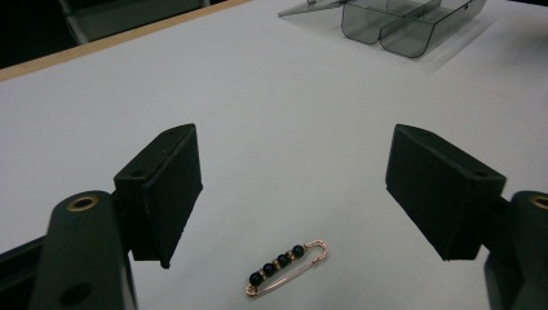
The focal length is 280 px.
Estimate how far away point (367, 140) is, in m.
0.25
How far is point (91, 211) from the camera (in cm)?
6.7
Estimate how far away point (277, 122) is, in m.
0.27
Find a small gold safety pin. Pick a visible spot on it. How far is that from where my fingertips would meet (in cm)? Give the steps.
Where the fingertips would meet: at (286, 142), depth ≈ 10.8 cm
Small gold safety pin: at (273, 268), depth ≈ 16.6 cm
Ahead = object depth - fingertip depth = 16.6 - 10.8 = 5.8 cm
Right of the fingertips ≈ -0.5 cm
Down from the fingertips ≈ 7.2 cm
Total distance = √(ahead² + right² + down²) = √(5.8² + (-0.5)² + 7.2²) = 9.3 cm
